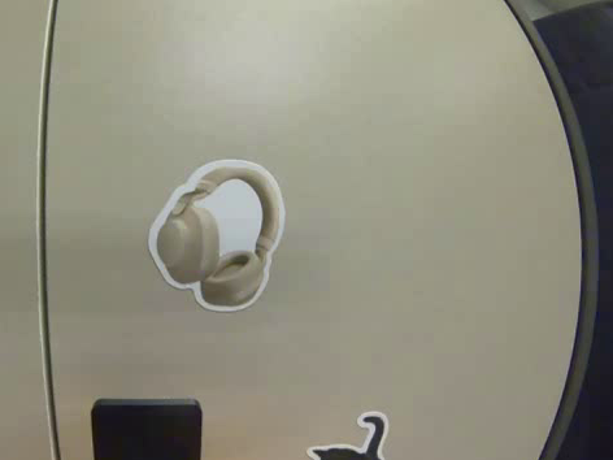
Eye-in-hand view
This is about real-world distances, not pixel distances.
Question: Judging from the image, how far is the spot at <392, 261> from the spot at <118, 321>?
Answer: 0.104 m.

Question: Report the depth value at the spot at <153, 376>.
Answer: 0.124 m.

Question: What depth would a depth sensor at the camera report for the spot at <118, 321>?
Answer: 0.123 m.

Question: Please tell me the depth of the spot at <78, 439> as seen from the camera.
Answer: 0.110 m.

